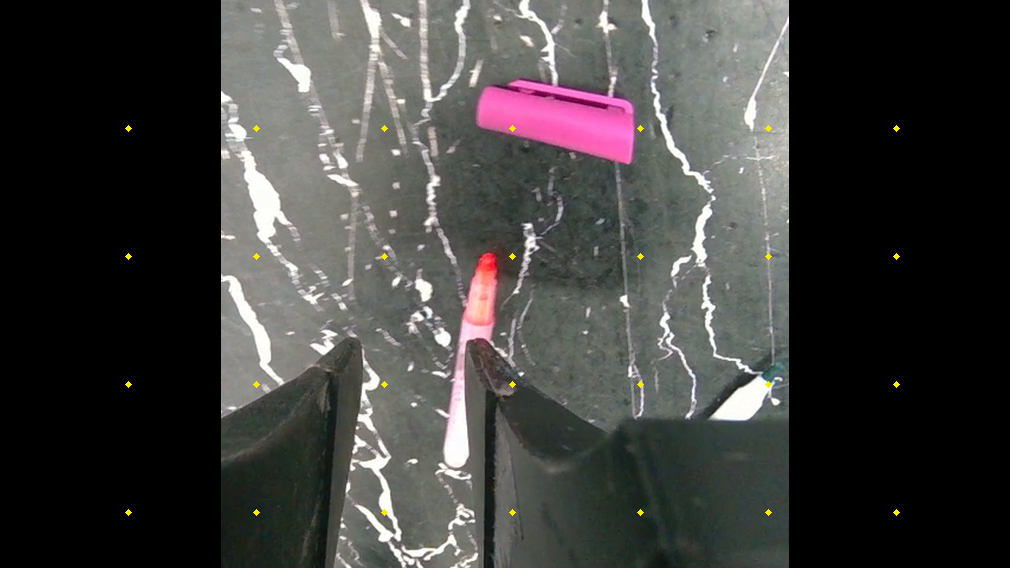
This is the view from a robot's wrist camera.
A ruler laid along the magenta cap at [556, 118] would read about 4.1 cm.
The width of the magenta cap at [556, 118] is 1.5 cm.
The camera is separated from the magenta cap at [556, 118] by 13.2 cm.
